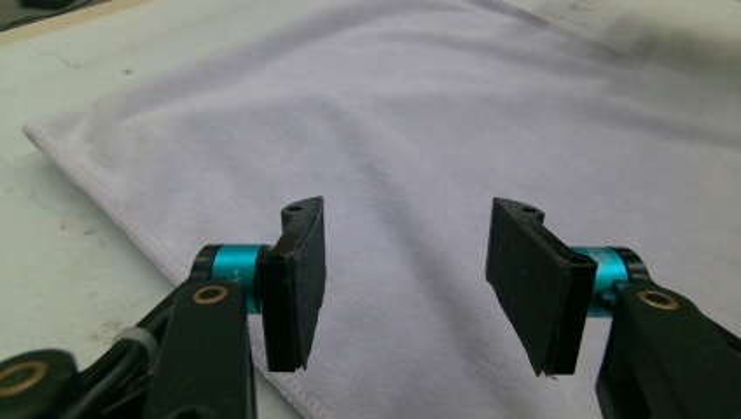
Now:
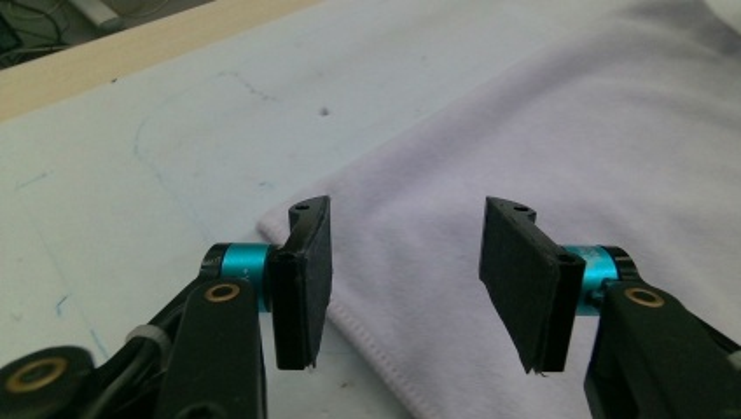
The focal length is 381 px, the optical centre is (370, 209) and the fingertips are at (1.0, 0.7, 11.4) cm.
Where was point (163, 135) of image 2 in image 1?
out of view
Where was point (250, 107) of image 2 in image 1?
[63, 73]
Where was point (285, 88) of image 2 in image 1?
[98, 59]
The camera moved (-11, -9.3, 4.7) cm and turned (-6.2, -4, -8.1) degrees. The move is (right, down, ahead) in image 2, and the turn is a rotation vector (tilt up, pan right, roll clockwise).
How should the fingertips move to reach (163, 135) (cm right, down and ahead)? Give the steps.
In image 1: out of view, so can't triangulate
Depth: about 19.8 cm
Right of the camera: about -10.9 cm
Down from the camera: about -3.9 cm
Offset = (right, down, depth) - fingertips = (-10.9, -3.9, 19.8) - (1.0, 0.7, 11.4) = (-11.9, -4.6, 8.4) cm
Between the fingers? no
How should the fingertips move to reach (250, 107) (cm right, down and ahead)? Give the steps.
In image 1: (63, 73)
Lens distortion: small
Without the rotation = (63, 73) rotated by (6.2, 4, 8.1) degrees = (115, -8)
Parallax in x = 115 - 250 = -135 px
Pixels from centre = 115 - 370 = -255 px
Depth = (focal length * move right - pixels from centre * move ahead) / parallax = (381 * (-11) - (-255) * 4.7) / (-135) = (-4191 - (-1198.5)) / (-135) = -2992.5 / (-135) = 22.2 cm
Right of the camera = (x - centre x) * depth / focal length = (250 - 370) * 22.2 / 381 = -7.0 cm
Down from the camera = (y - centre y) * depth / focal length = (107 - 209) * 22.2 / 381 = -5.9 cm
Offset = (right, down, depth) - fingertips = (-7.0, -5.9, 22.2) - (1.0, 0.7, 11.4) = (-8.0, -6.6, 10.8) cm
Between the fingers? no
